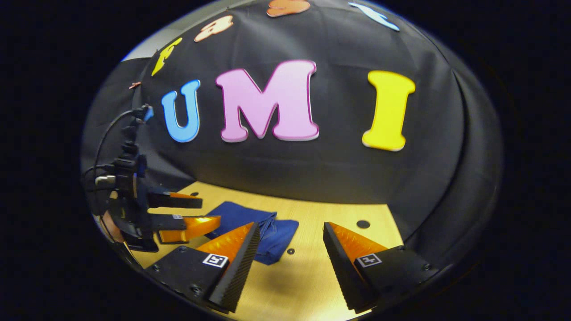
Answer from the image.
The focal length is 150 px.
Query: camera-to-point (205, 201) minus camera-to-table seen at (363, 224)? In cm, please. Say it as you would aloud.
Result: Twenty centimetres.
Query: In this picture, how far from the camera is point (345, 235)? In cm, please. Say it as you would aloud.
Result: Eleven centimetres.
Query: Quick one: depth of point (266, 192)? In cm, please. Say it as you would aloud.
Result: Sixty-five centimetres.
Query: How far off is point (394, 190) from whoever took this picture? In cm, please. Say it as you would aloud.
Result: Forty-five centimetres.
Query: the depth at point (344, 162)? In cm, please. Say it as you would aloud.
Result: Forty-seven centimetres.
